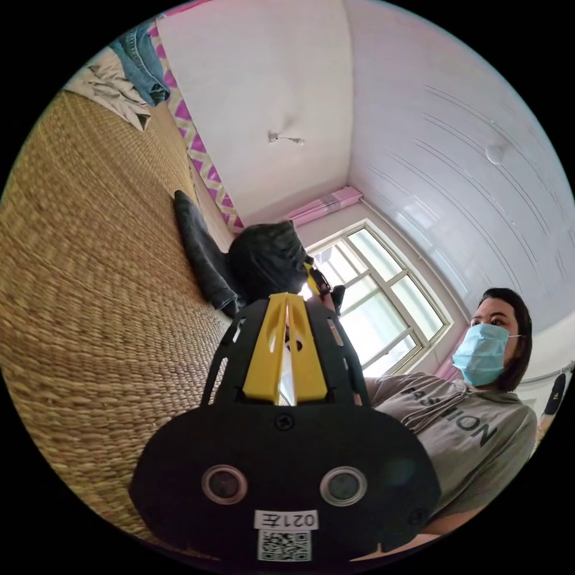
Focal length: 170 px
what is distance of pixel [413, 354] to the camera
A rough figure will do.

Roughly 264 cm

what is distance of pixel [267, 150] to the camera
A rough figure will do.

Roughly 212 cm

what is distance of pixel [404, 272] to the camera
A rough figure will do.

Roughly 306 cm

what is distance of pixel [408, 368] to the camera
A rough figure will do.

Roughly 255 cm

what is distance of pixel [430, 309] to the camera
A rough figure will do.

Roughly 280 cm

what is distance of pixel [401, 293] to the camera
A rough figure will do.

Roughly 302 cm

